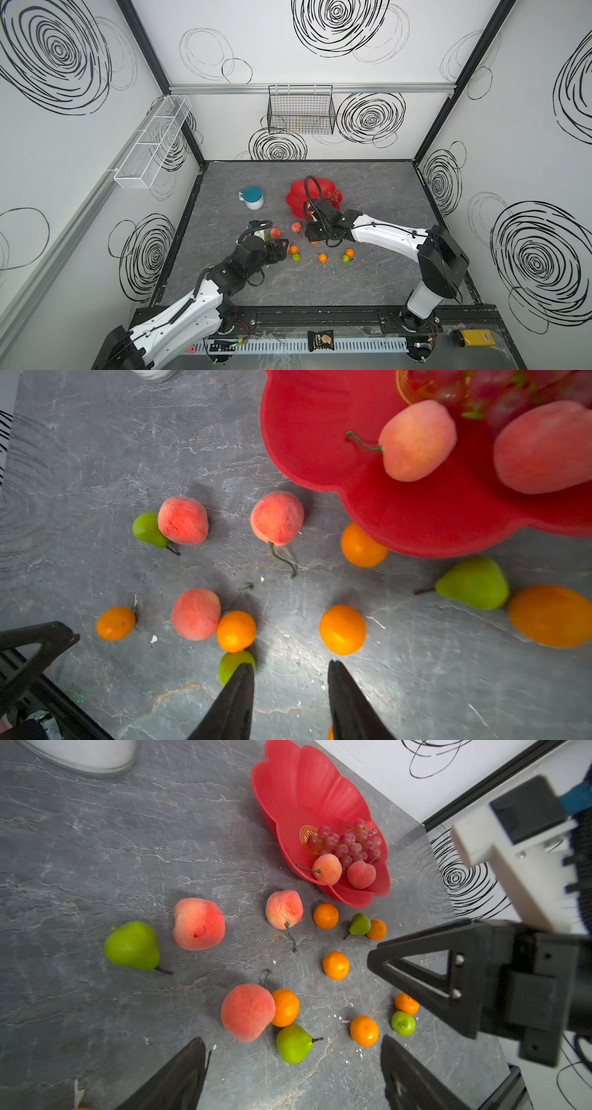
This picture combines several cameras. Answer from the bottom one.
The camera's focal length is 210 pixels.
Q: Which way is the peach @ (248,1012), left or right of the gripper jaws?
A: left
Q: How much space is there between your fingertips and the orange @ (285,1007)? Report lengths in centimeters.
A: 9.8
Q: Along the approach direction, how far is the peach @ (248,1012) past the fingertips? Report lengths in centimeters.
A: 5.5
